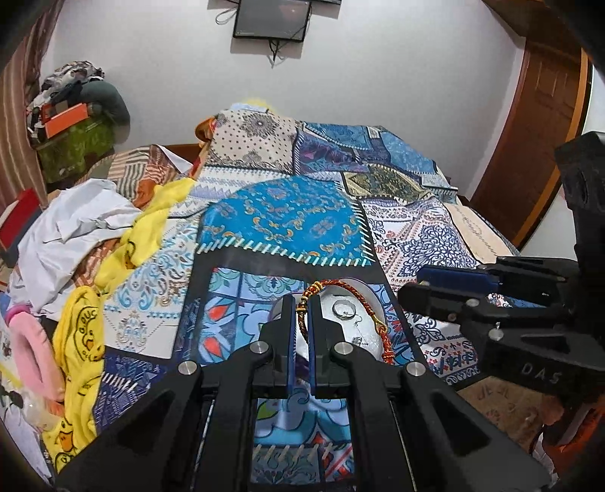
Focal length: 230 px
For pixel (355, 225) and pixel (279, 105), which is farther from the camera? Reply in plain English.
My answer is pixel (279, 105).

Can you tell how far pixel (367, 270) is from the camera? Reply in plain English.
Approximately 27.4cm.

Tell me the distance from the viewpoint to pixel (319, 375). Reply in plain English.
Somewhere near 6.8cm.

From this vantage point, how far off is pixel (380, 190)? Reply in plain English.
About 47.7cm.

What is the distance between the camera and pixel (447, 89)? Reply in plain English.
Close to 120.6cm.

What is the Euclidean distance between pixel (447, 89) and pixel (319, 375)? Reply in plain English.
The distance is about 198.1cm.

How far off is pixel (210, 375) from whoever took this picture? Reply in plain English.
Roughly 6.5cm from the viewpoint.

